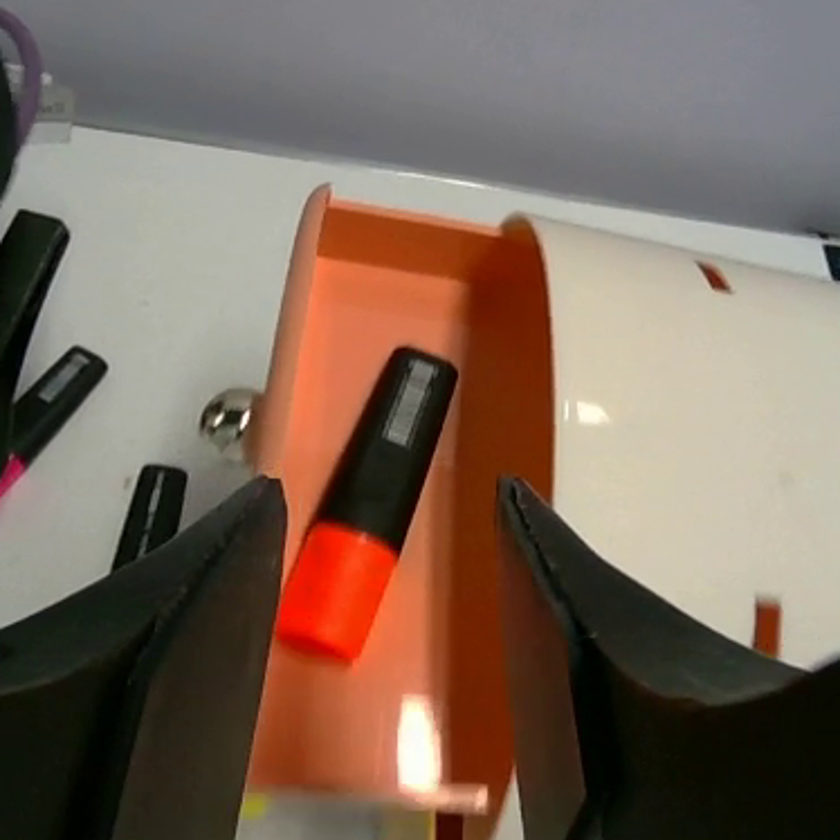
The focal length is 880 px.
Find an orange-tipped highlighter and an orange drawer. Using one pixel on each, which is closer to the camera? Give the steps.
Orange-tipped highlighter: pixel (369, 499), depth ≈ 26.2 cm
Orange drawer: pixel (380, 299), depth ≈ 31.7 cm
Comparison: 26.2 < 31.7
Answer: orange-tipped highlighter
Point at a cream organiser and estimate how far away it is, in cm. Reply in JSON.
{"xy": [787, 457], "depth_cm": 22.7}
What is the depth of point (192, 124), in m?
0.64
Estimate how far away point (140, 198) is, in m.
0.56
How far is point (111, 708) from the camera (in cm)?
6.9
